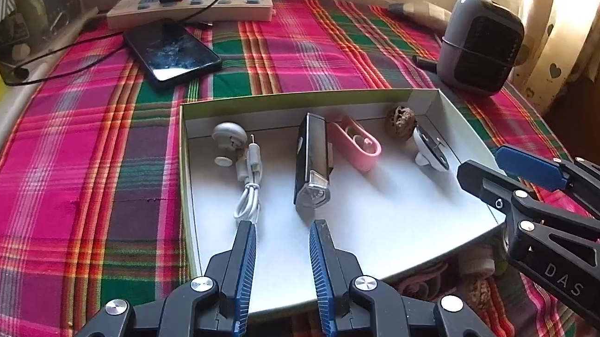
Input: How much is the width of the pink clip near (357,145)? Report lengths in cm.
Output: The real width of the pink clip near (357,145) is roughly 2.7 cm.
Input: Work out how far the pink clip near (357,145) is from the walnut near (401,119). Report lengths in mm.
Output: The vector from the pink clip near (357,145) to the walnut near (401,119) has a length of 55 mm.
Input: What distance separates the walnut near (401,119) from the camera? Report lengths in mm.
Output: In camera coordinates, the walnut near (401,119) has a depth of 225 mm.
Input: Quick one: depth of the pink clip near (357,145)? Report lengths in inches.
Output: The pink clip near (357,145) sits 8.1 in from the camera.
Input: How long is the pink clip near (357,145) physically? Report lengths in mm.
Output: The longest visible dimension of the pink clip near (357,145) is 45 mm.
